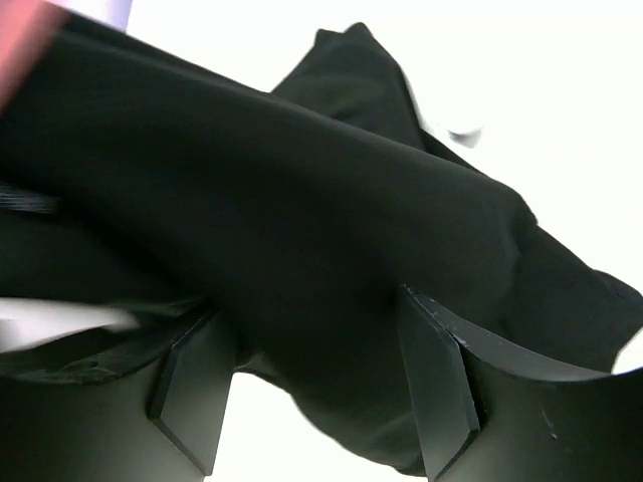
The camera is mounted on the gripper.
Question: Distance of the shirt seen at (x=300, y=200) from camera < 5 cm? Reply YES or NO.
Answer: NO.

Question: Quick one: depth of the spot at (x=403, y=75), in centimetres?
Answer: 31.5 cm.

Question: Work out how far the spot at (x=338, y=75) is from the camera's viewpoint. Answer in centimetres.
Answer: 32.0 cm.

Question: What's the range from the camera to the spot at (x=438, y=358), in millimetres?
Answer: 95 mm.

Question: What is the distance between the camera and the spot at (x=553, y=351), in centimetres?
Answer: 22.3 cm.

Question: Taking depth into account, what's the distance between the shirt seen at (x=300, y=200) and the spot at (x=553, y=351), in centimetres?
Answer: 18.7 cm.

